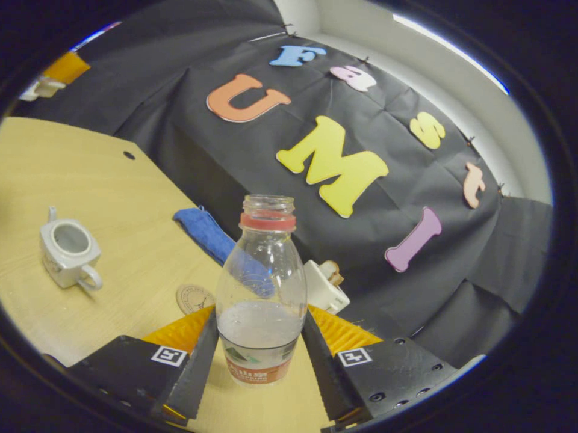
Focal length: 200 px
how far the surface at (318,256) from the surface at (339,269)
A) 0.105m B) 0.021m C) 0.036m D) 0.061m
A) 0.105m

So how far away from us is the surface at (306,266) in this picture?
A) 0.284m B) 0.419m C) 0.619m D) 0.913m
C) 0.619m

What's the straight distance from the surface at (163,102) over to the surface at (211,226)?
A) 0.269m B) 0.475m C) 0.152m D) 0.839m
D) 0.839m

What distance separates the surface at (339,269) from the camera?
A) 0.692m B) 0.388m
A) 0.692m

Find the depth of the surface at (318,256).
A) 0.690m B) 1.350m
A) 0.690m

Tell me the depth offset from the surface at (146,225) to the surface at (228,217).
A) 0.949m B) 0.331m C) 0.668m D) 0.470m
B) 0.331m

